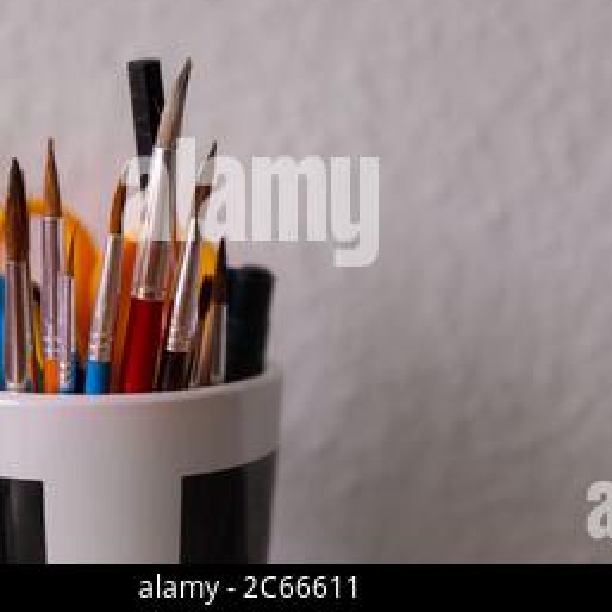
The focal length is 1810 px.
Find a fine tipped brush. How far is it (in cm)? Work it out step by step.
Position in the image: (153, 251)
Endpoints: (136, 391), (186, 60)
Span in the image = sqrt((186 - 136)**2 + (391 - 60)**2) = 335 px
Real span ~ 7.5 cm
Distance from the camera = focal length * real span / span in the image = 1810 * 7.5 / 335 = 40.5 cm
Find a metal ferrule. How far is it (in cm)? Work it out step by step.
Position in the image: (155, 232)
Endpoints: (151, 298), (165, 151)
Span in the image = sqrt((165 - 151)**2 + (298 - 151)**2) = 148 px
Real span ~ 3.3 cm
Distance from the camera = focal length * real span / span in the image = 1810 * 3.3 / 148 = 40.4 cm
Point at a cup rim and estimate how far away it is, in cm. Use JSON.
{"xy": [108, 398], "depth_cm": 39.9}
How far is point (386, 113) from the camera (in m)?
0.48
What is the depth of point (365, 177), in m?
0.48
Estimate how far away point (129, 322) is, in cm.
40.9
